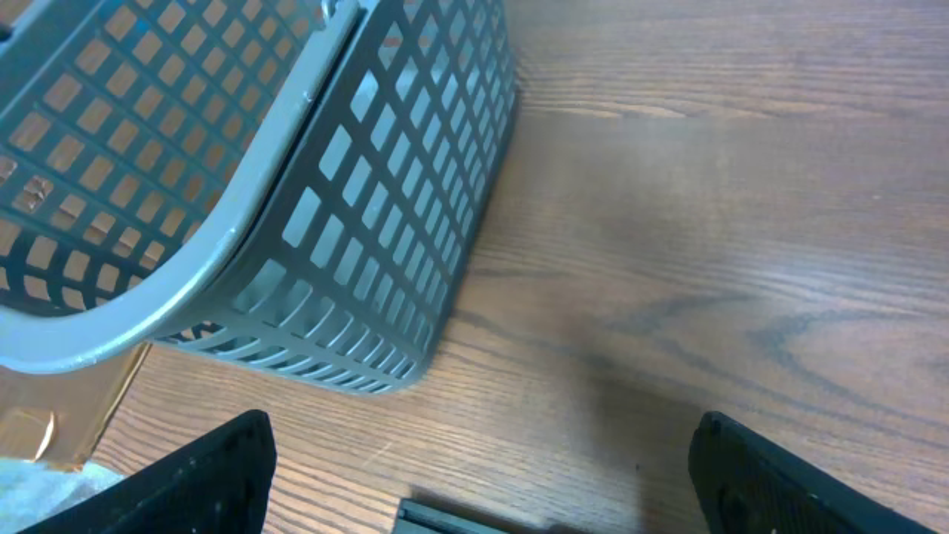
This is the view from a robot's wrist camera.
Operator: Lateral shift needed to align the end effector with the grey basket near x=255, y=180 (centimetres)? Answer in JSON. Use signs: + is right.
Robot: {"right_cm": -7.5}
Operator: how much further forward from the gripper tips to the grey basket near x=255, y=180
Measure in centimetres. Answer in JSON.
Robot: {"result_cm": 8.9}
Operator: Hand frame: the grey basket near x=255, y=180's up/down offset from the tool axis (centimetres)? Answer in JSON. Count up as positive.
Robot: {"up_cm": 2.7}
